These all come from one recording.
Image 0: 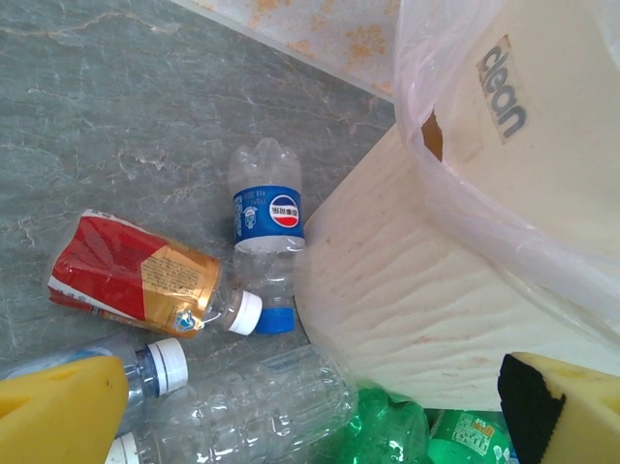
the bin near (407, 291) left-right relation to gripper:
right
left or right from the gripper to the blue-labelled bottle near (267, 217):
left
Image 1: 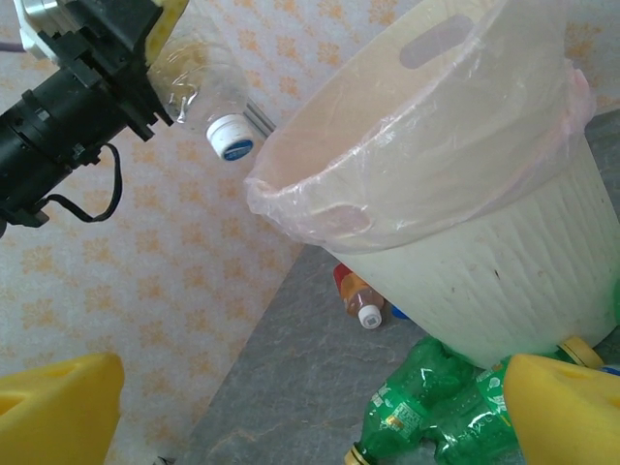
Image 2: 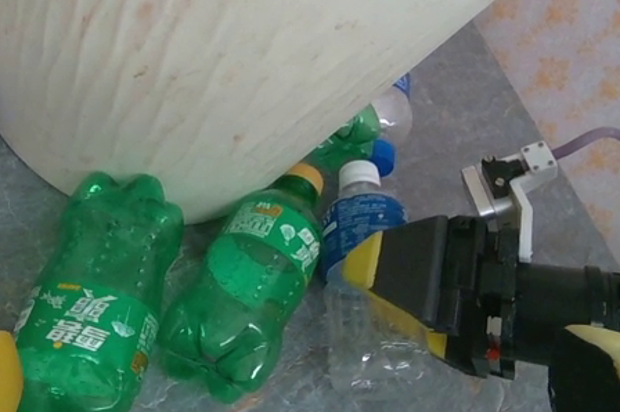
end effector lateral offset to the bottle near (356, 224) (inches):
2 right
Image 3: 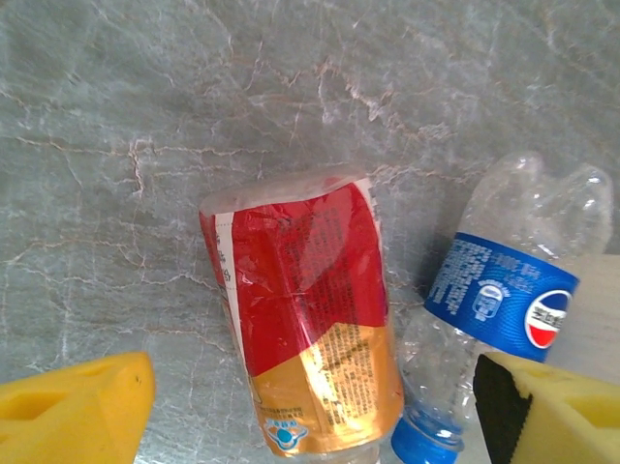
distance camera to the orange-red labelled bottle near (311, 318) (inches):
5
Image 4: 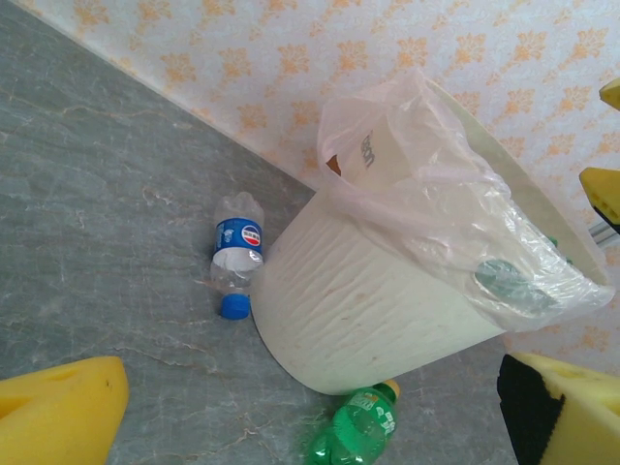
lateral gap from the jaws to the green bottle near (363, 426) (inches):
2 right
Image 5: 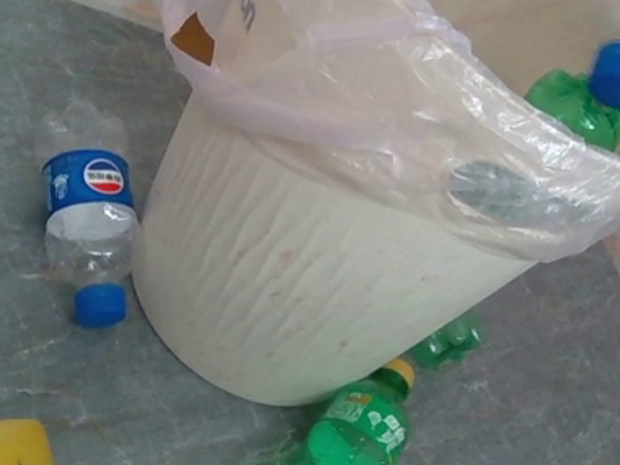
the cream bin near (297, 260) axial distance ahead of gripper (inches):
9
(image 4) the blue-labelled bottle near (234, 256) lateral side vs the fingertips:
left
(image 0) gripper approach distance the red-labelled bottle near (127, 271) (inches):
5
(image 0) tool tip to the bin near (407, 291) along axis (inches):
4
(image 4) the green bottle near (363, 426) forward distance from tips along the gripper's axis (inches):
8
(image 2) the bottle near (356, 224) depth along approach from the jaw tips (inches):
9
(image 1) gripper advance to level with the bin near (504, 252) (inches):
7
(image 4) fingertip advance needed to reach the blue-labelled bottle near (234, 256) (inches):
12
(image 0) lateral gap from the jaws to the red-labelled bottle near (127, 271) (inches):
4 left
